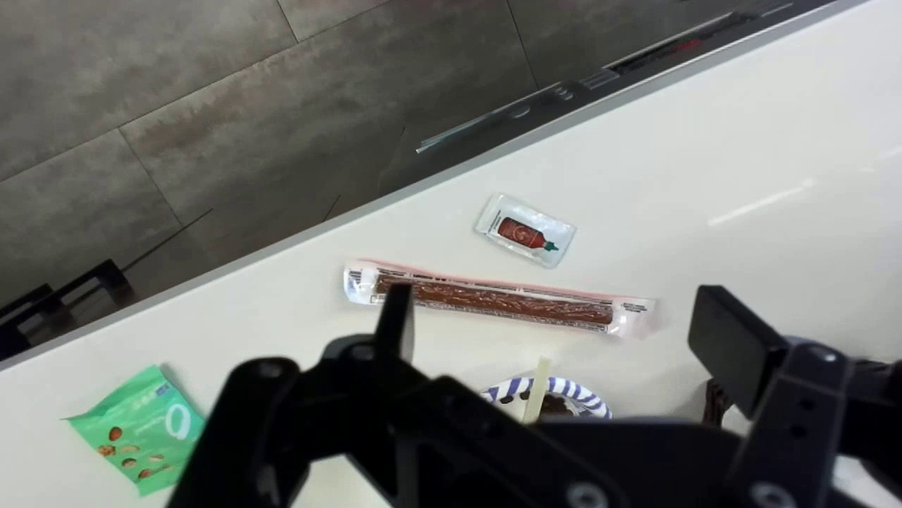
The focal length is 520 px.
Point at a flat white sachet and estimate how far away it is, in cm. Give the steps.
Location: (527, 229)
Opposite edges: (482, 210), (566, 249)
Apparent size = √((566 − 482)² + (249 − 210)²) = 93 px
Real size ≈ 7.5 cm
Depth = focal length × real size ÷ apparent size = 520 × 7.5 ÷ 93 = 41.9 cm
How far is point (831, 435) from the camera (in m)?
0.084
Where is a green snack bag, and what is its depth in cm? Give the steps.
Location: (144, 431)
Opposite edges: (108, 462), (183, 393)
Apparent size = √((183 − 108)² + (462 − 393)²) = 102 px
Real size ≈ 8.6 cm
Depth = focal length × real size ÷ apparent size = 520 × 8.6 ÷ 102 = 43.8 cm
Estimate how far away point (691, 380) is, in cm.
46.3
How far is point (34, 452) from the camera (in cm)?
45.8
